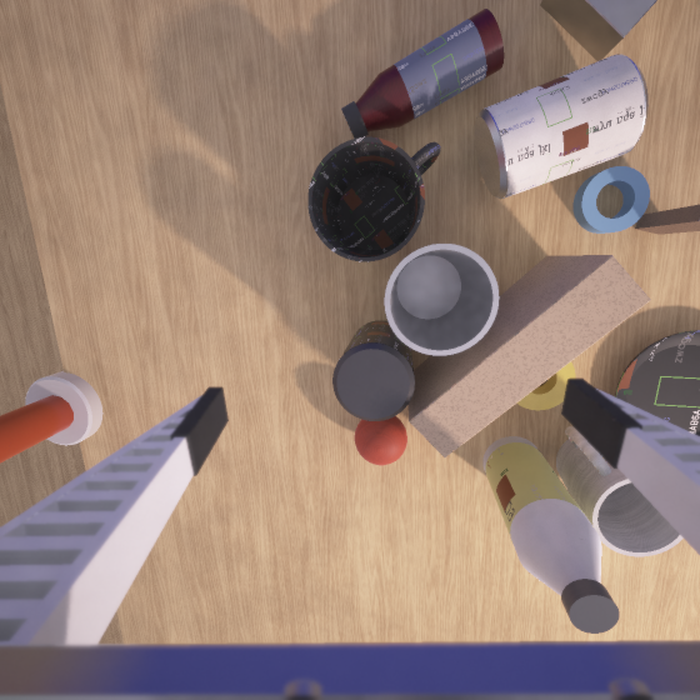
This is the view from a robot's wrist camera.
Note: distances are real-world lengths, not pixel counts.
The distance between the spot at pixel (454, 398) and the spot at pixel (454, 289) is 143 millimeters.
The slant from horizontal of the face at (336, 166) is 87 deg.
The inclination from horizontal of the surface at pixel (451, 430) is 0 deg.
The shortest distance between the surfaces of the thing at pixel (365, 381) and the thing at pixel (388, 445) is 29 millimeters.
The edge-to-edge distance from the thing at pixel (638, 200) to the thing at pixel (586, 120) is 9 millimeters.
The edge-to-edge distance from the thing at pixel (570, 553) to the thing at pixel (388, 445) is 90 millimeters.
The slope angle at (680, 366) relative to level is 0 deg.
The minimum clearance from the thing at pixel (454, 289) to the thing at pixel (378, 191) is 8 millimeters.
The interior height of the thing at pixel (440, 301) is 129 millimeters.
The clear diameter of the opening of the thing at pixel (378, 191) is 87 millimeters.
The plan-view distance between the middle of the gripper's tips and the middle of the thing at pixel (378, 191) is 92 millimeters.
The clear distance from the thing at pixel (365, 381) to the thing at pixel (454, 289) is 10 millimeters.
